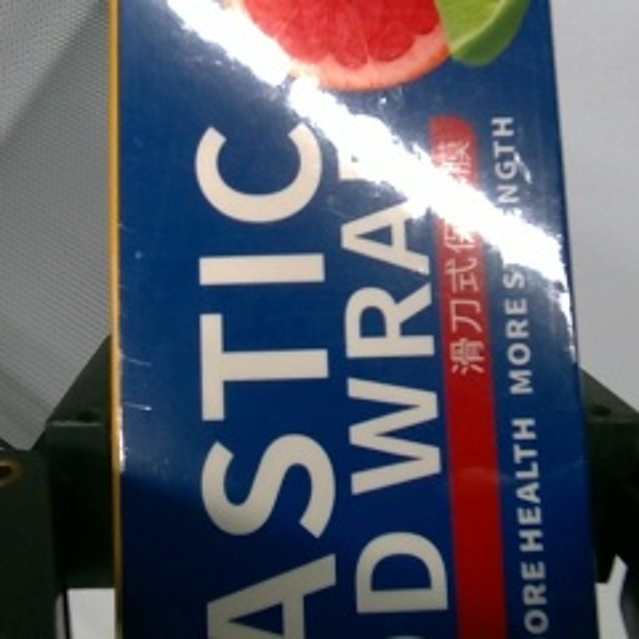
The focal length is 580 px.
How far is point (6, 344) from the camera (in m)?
0.310
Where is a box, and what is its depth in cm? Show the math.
Position in the image: (352, 443)
Opposite edges: (115, 319), (571, 319)
Apparent size = 571 - 115 = 456 px
Actual size ≈ 5.4 cm
Distance = focal length · actual size / apparent size = 580 · 5.4 / 456 = 6.9 cm
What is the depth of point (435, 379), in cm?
6.7
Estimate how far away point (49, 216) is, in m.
0.320
